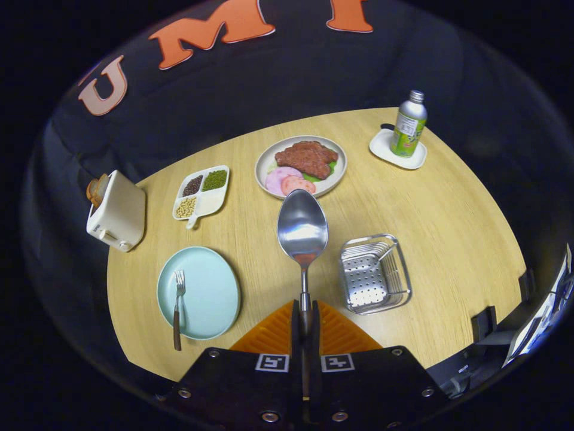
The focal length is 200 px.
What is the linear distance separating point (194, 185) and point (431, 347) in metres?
0.664

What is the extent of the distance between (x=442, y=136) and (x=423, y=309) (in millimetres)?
937

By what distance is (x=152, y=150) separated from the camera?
2.048ft

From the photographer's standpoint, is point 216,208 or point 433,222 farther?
point 216,208

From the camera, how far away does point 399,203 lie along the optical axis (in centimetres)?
32.8

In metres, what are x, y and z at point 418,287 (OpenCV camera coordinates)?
(0.209, 0.131, 0.241)

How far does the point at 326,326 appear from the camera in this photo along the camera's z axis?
0.100 m

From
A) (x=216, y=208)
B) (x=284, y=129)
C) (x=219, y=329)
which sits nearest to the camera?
(x=219, y=329)

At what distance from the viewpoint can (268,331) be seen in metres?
0.095

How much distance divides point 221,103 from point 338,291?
0.673 m

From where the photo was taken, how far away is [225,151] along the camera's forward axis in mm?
556

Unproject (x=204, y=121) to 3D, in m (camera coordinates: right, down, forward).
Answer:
(-0.294, -0.376, 0.566)

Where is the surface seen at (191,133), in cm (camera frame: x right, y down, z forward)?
(-35.9, -34.4, 60.0)

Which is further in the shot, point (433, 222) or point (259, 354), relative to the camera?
point (433, 222)

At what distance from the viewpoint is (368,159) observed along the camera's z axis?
1.308 feet

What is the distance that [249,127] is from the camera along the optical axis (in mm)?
621

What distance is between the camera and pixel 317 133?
1.605 feet

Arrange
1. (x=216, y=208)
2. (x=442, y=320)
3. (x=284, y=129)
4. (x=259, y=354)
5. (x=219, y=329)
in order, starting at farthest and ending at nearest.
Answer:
1. (x=284, y=129)
2. (x=216, y=208)
3. (x=219, y=329)
4. (x=442, y=320)
5. (x=259, y=354)

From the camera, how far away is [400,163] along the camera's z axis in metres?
0.365

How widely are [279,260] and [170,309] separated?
0.273 metres

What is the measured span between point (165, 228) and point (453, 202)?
2.241 feet

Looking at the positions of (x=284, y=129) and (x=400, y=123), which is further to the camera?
(x=284, y=129)

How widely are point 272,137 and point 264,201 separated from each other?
0.254 metres
